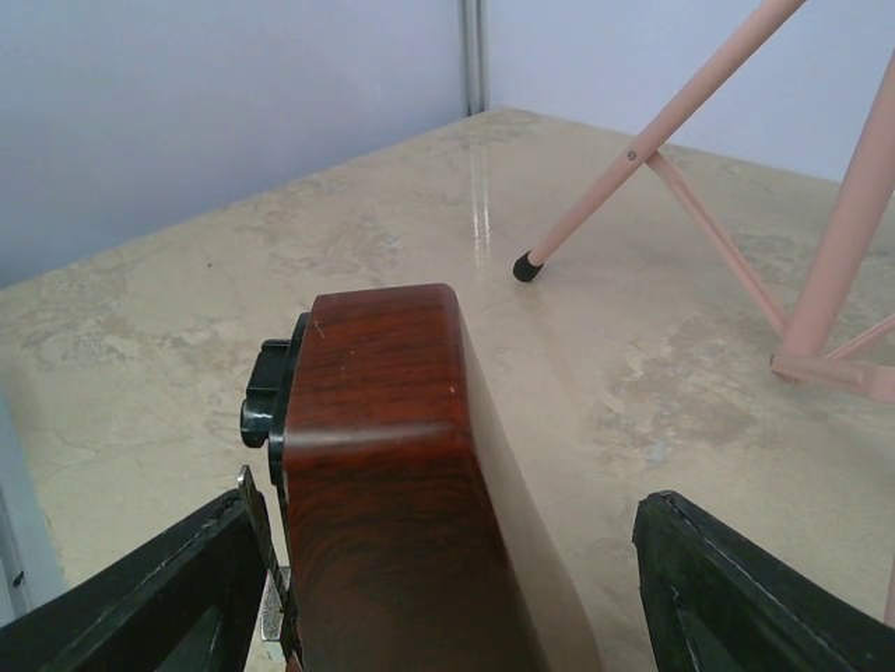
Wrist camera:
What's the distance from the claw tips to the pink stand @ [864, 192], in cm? Something like 24 cm.
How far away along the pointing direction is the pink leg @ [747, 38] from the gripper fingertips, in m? Close to 0.20 m.
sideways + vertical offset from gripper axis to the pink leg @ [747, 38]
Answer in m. Move the gripper 0.13 m right and 0.08 m up.
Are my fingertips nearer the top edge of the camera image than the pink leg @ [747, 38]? No.
